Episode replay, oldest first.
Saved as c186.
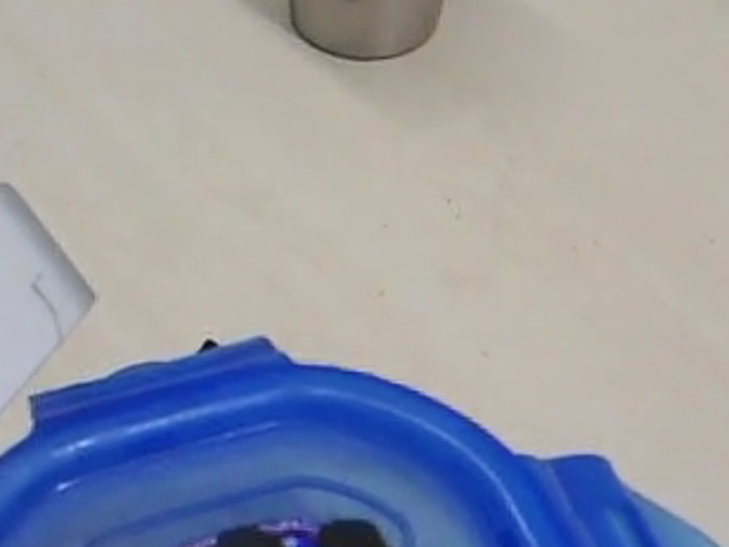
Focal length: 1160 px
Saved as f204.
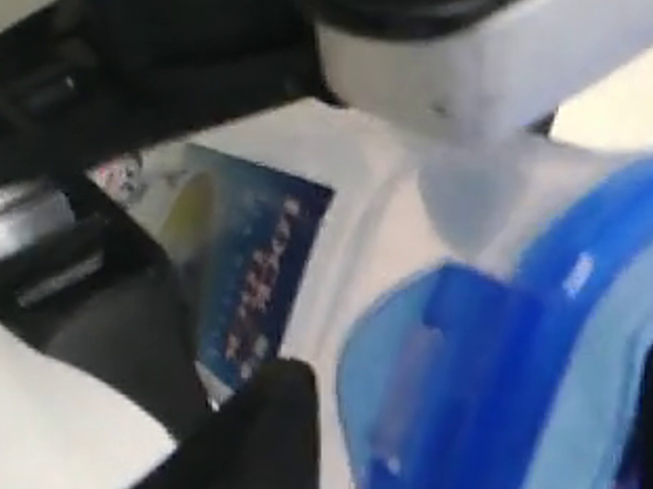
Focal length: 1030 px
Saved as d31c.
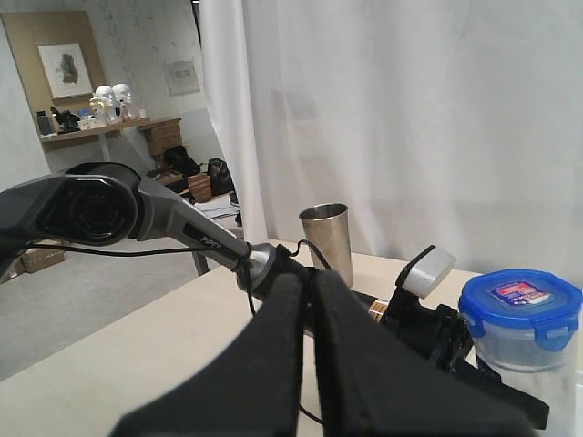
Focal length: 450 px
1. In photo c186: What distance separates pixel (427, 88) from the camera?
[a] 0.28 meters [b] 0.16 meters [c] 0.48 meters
c
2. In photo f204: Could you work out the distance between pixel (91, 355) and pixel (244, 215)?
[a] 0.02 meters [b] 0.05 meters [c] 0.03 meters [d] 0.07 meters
c
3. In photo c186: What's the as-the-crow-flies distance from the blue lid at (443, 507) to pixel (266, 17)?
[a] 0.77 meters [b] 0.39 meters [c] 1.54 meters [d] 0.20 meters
b
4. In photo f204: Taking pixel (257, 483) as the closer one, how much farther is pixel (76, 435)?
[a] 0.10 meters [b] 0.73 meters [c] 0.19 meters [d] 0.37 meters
c
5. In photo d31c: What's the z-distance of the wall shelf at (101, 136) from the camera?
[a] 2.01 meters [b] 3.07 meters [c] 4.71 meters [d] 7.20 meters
c
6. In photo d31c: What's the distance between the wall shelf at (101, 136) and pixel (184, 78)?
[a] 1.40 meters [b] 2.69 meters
a
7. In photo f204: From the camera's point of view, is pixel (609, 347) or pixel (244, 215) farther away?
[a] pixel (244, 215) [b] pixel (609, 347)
a
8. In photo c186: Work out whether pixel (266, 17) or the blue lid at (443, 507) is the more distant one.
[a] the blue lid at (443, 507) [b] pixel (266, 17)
b
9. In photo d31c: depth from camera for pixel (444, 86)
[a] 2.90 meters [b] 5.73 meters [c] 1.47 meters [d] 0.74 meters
d
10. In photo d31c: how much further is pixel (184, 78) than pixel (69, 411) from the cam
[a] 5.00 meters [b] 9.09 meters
a
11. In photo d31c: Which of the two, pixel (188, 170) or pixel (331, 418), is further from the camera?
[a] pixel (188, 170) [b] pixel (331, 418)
a
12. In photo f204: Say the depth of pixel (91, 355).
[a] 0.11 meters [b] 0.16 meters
b
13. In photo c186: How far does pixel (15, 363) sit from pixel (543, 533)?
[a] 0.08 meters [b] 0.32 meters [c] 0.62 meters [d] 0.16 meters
a
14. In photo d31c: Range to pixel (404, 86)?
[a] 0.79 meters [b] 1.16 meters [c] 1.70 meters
a
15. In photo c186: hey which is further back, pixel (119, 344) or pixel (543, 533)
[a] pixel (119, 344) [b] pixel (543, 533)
a
